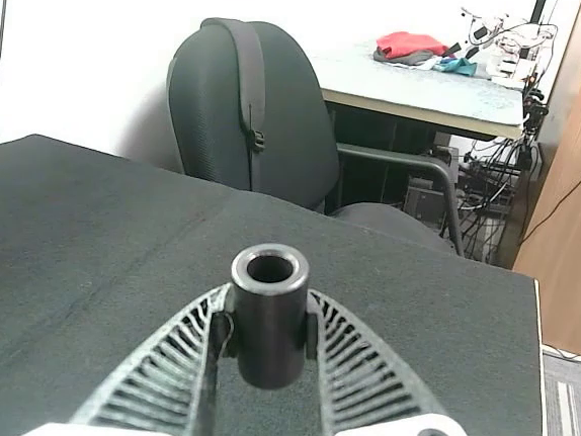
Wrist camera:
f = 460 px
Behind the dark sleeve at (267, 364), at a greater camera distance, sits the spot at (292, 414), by 13.9 centimetres.
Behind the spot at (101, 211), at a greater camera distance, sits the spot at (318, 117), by 75.9 centimetres.
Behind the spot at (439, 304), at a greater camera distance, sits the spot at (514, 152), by 146.9 centimetres.
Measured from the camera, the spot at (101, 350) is 29.1 centimetres away.
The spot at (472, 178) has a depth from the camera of 203.9 centimetres.
